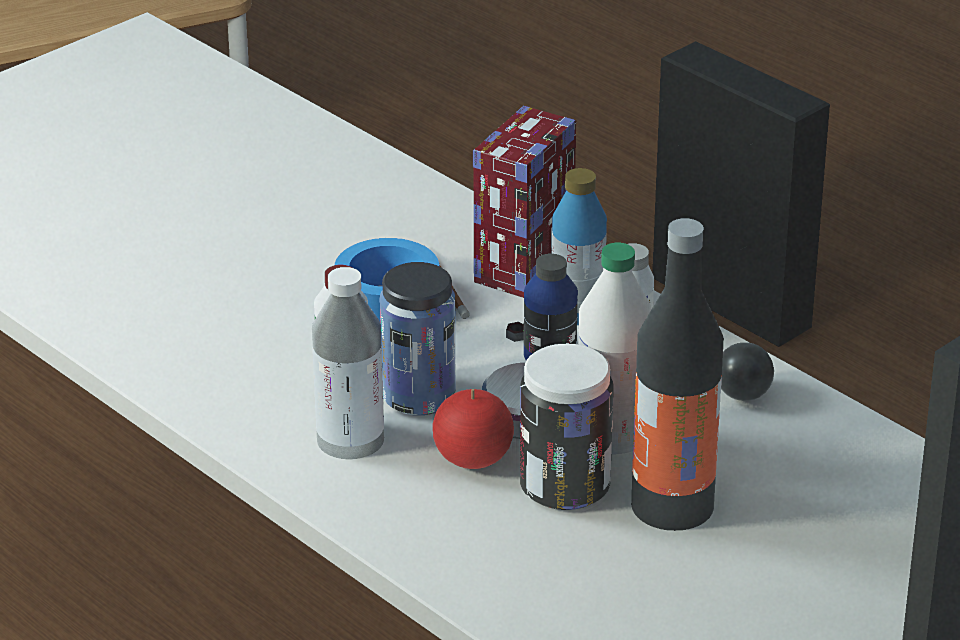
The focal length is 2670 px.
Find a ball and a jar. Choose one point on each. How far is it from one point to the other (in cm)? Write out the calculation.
Ball: pixel (746, 371), depth ~ 255.1 cm
Jar: pixel (418, 337), depth ~ 251.0 cm
Gap in the image plane ~ 31.4 cm
Depth gap = 255.1 - 251.0 = 4.1 cm
Straight-line distance = sqrt(gap in the image plane**2 + depth gap**2) = sqrt(31.4**2 + 4.1**2) = 31.7 cm
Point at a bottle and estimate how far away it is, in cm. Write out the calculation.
Location: (677, 394)
Edge pixels: (636, 372), (721, 376)
Span in pixels = sqrt((721 - 636)**2 + (376 - 372)**2) = 85 px
Actual span ~ 7.5 cm
Distance = focal length * actual span / span in pixels = 2670 * 7.5 / 85 = 235.6 cm
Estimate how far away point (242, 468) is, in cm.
250.1
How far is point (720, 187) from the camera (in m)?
3.97
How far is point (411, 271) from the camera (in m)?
2.53
